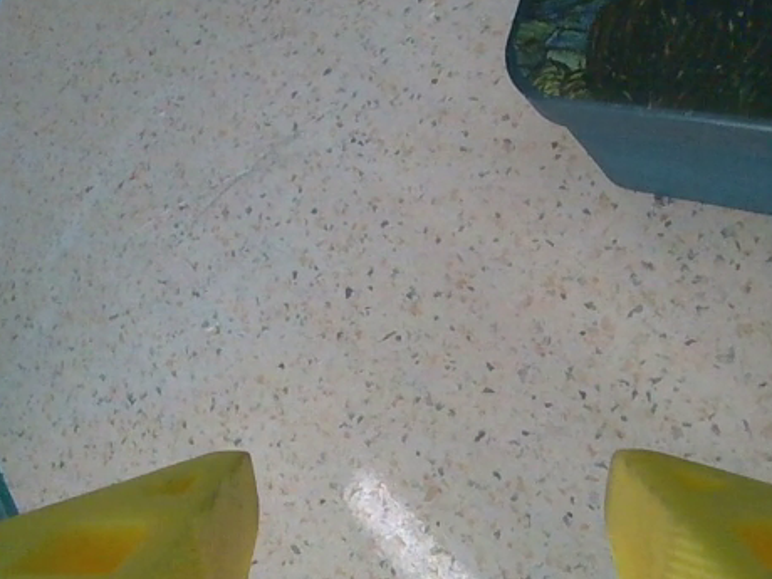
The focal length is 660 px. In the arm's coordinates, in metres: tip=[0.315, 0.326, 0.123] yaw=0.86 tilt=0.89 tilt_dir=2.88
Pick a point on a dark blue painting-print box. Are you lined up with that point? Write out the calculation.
Dark blue painting-print box: at (720, 148)
Where the gripper would land if it went straight down: (614, 467)
Gap right in the image ≈ 0.042 m
Gap up in the image ≈ 0.063 m
Image right, in the arm's axes = (cos(yaw), sin(yaw)) = (cos(0.86), sin(0.86)) = (0.652, 0.758)
Image up, in the arm's axes = (-sin(yaw), cos(yaw)) = (-0.758, 0.652)
Move = gap right · image right + gap up · image up = 0.042 · (0.652, 0.758) + 0.063 · (-0.758, 0.652) = (-0.020, 0.073) m
Target = tip + move = (0.315, 0.326) + (-0.020, 0.073) = (0.295, 0.399) m
Distance to move = √((-0.020)² + 0.073²) = 0.076 m
Lined up (within 0.02 m)? 0.076 ≥ 0.02, so no
